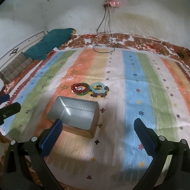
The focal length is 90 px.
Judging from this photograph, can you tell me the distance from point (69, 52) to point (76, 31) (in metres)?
0.505

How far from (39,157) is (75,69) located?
1.633ft

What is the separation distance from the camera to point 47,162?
0.187 meters

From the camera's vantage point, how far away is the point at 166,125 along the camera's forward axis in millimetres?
235

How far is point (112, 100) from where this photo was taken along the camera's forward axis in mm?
338

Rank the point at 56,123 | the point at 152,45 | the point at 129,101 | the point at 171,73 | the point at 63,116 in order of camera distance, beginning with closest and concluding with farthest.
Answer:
the point at 56,123 < the point at 63,116 < the point at 129,101 < the point at 171,73 < the point at 152,45

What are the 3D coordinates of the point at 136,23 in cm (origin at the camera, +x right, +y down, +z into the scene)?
(44.1, -79.8, 68.6)

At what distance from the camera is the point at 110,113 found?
0.302 meters

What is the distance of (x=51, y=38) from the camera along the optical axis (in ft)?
2.504

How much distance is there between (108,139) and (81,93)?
0.214m

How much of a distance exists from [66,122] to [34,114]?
0.528ft

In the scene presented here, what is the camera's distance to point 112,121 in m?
0.282

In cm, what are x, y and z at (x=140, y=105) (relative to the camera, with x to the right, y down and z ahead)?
(17.2, 3.9, 31.0)

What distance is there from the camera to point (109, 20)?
2.443ft

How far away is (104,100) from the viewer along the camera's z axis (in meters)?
0.342

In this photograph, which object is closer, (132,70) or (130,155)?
(130,155)

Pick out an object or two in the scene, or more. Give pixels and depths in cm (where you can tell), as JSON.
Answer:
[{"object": "empty silver metal tin", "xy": [76, 116], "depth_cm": 30.1}, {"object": "green bangle", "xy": [80, 88]}]

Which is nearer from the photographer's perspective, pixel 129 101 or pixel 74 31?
pixel 129 101
